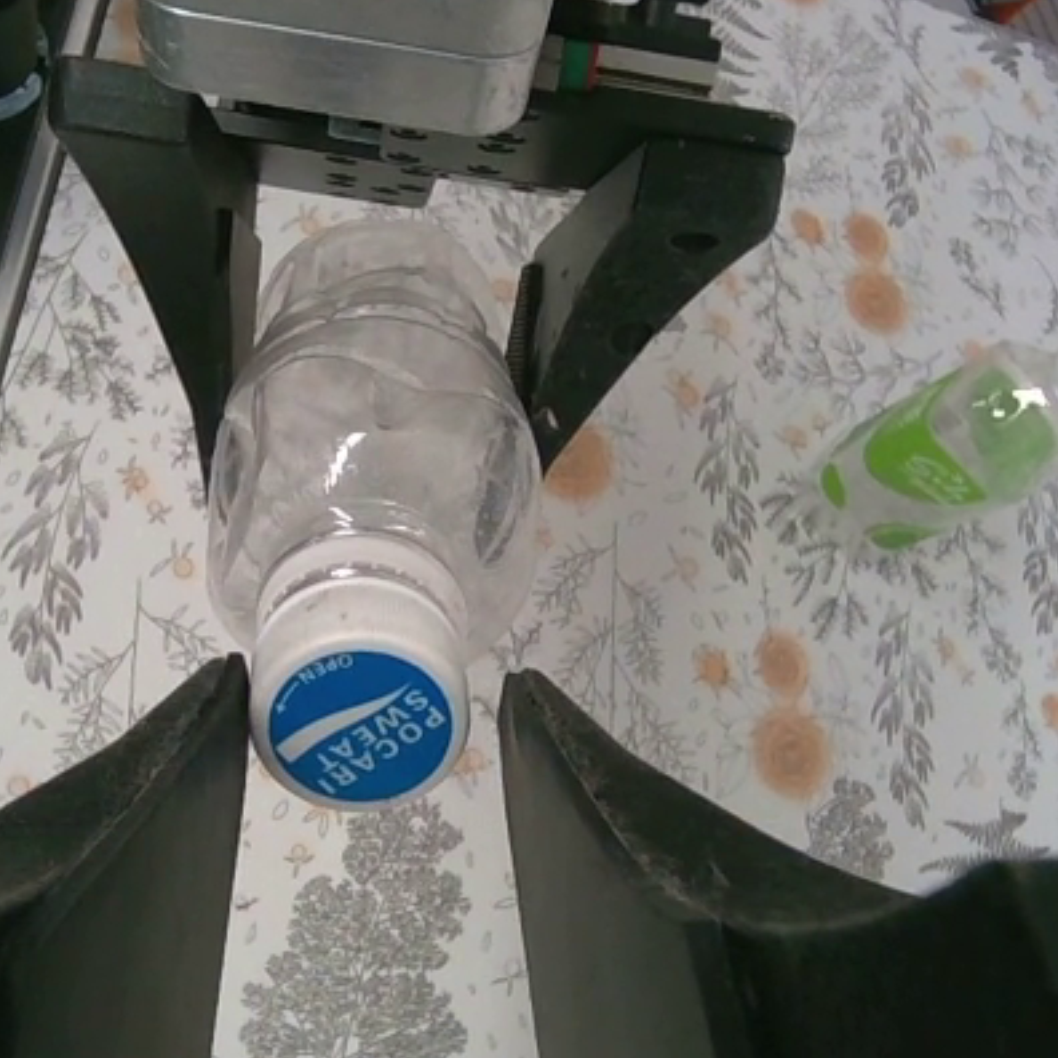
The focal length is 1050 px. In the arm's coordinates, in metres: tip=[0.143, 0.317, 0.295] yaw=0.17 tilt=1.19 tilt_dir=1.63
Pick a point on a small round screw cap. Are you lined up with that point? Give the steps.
Small round screw cap: pixel (354, 714)
Where the gripper would land, going straight down: (372, 689)
Gap right in the image ≈ -0.006 m
Gap up in the image ≈ -0.005 m
Image right, in the arm's axes = (cos(yaw), sin(yaw)) = (cos(0.17), sin(0.17)) = (0.986, 0.169)
Image up, in the arm's axes = (-sin(yaw), cos(yaw)) = (-0.169, 0.986)
Move = gap right · image right + gap up · image up = -0.006 · (0.986, 0.169) + (-0.005) · (-0.169, 0.986) = (-0.005, -0.006) m
Target = tip + move = (0.143, 0.317) + (-0.005, -0.006) = (0.138, 0.311) m
Length of the move = √((-0.005)² + (-0.006)²) = 0.008 m
Lined up (within 0.02 m)? 0.008 < 0.02, so yes
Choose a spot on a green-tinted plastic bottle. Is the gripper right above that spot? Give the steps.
Green-tinted plastic bottle: pixel (928, 444)
Where the gripper would land, going straight down: (372, 689)
Gap right in the image ≈ 0.293 m
Gap up in the image ≈ 0.152 m
Image right, in the arm's axes = (cos(yaw), sin(yaw)) = (cos(0.17), sin(0.17)) = (0.986, 0.169)
Image up, in the arm's axes = (-sin(yaw), cos(yaw)) = (-0.169, 0.986)
Move = gap right · image right + gap up · image up = 0.293 · (0.986, 0.169) + 0.152 · (-0.169, 0.986) = (0.263, 0.199) m
Target = tip + move = (0.143, 0.317) + (0.263, 0.199) = (0.406, 0.516) m
Length of the move = √(0.263² + 0.199²) = 0.330 m
Lined up (within 0.02 m)? 0.330 ≥ 0.02, so no
